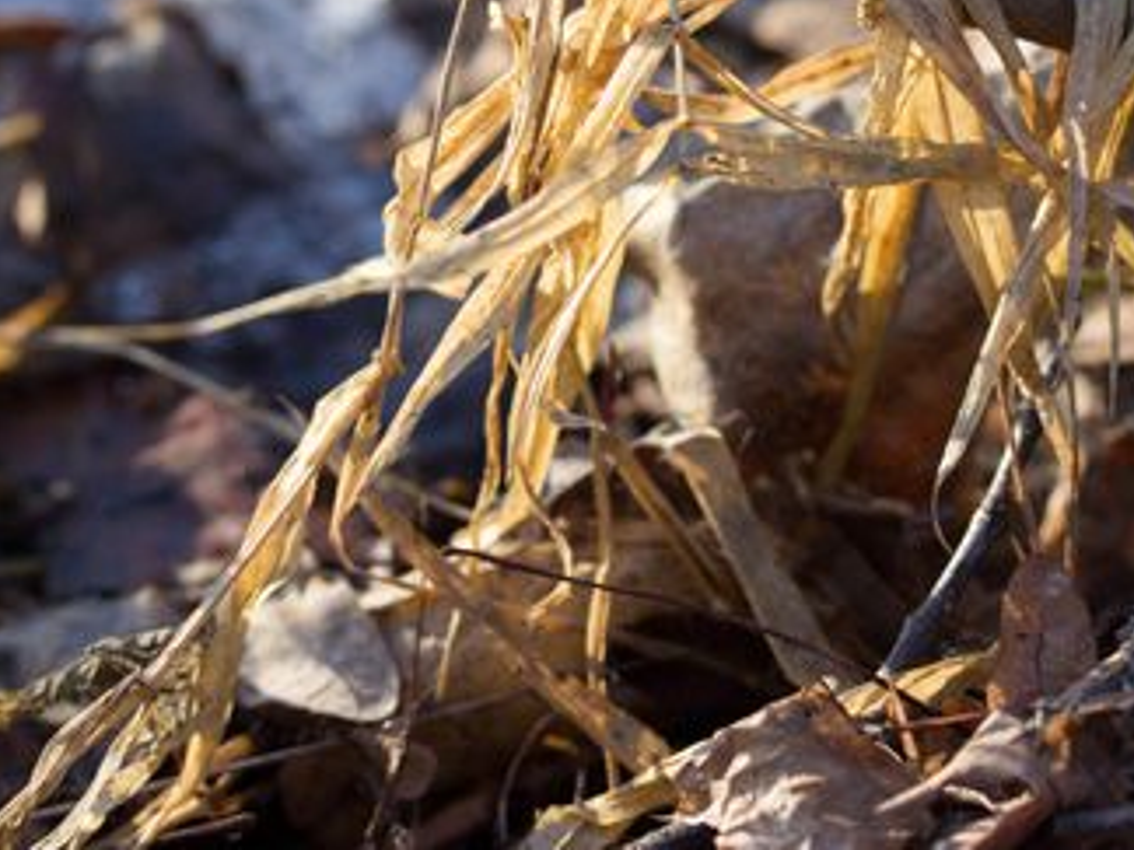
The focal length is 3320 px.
Input: Please estimate how far the curled dry leaf @ (x=320, y=652) lies from the fallen leaf @ (x=1041, y=634). Use a full sentence.
Output: As the crow flies, the curled dry leaf @ (x=320, y=652) to the fallen leaf @ (x=1041, y=634) is 14.6 centimeters.
Input: I want to know how far the small stick @ (x=967, y=550) is from the camera. Use a full sentence.
Output: The depth of the small stick @ (x=967, y=550) is 60.0 centimeters.
Input: depth from camera for the fallen leaf @ (x=1041, y=634)
Use a full sentence.
Output: The fallen leaf @ (x=1041, y=634) appears at a camera distance of 58.2 centimeters.
Input: I'm wondering how far pixel (x=1037, y=645) is from the dried grass blade @ (x=754, y=557). Use a full sentence.
Output: From the dried grass blade @ (x=754, y=557) to pixel (x=1037, y=645) it is 7.0 centimeters.
Input: What's nearer the camera in this picture, the curled dry leaf @ (x=320, y=652) or the dead leaf @ (x=127, y=480)? Use a full sentence.
Output: Weighing the curled dry leaf @ (x=320, y=652) against the dead leaf @ (x=127, y=480) for camera distance, the nearer is the curled dry leaf.
